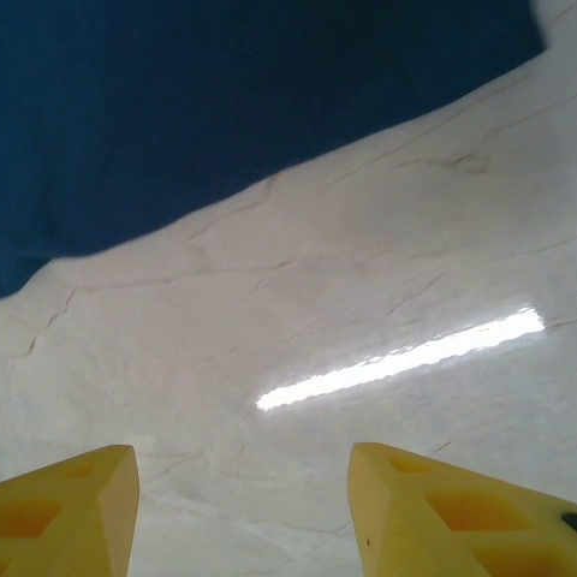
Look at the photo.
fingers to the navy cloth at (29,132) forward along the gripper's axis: 10cm
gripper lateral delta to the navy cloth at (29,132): 7cm to the left
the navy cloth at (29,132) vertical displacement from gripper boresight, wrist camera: 5cm up
